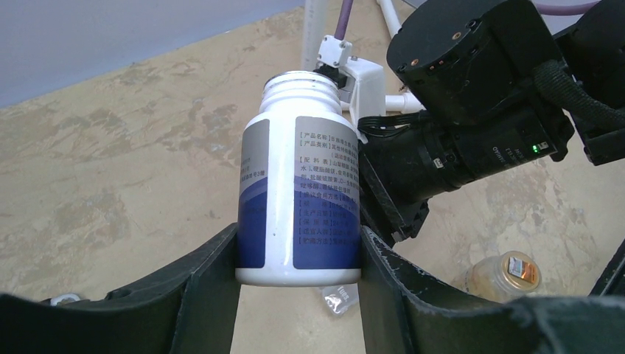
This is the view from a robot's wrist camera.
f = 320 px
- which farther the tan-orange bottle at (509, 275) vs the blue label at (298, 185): The tan-orange bottle.
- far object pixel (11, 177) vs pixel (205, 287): Pixel (11, 177).
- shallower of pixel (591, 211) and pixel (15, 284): Pixel (15, 284).
